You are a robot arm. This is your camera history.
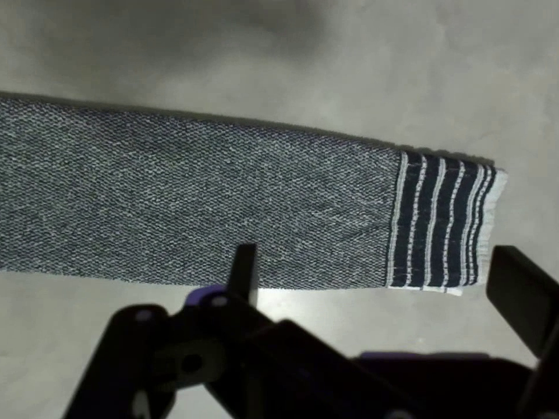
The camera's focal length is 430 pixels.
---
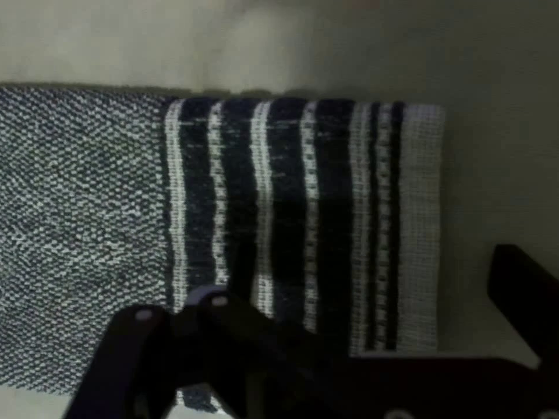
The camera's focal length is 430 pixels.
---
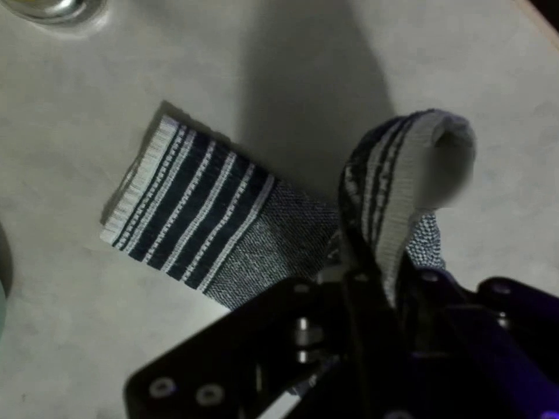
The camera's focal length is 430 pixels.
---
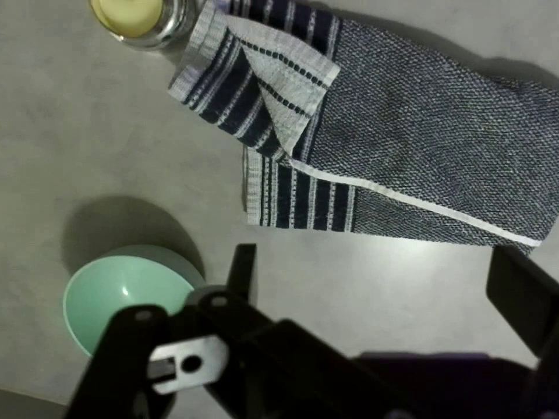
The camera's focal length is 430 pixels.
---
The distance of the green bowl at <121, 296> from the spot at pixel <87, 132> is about 19 centimetres.
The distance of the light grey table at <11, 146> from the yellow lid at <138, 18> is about 23 centimetres.
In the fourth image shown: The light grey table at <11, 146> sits 47 centimetres from the camera.
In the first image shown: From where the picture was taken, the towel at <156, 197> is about 38 centimetres away.
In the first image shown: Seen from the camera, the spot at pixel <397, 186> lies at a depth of 40 centimetres.
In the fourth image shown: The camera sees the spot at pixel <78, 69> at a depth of 42 centimetres.
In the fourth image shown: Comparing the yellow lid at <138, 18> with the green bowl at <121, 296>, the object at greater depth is the green bowl.
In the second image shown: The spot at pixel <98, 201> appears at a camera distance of 19 centimetres.
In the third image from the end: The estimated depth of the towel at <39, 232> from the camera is 20 centimetres.
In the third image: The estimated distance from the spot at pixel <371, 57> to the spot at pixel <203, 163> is 18 centimetres.
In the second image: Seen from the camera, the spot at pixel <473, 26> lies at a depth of 16 centimetres.
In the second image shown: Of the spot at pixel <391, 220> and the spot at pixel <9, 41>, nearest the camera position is the spot at pixel <391, 220>.
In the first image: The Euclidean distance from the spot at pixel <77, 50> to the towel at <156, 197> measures 14 centimetres.
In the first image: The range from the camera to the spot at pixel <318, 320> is 44 centimetres.
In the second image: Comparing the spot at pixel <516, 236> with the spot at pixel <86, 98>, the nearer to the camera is the spot at pixel <516, 236>.
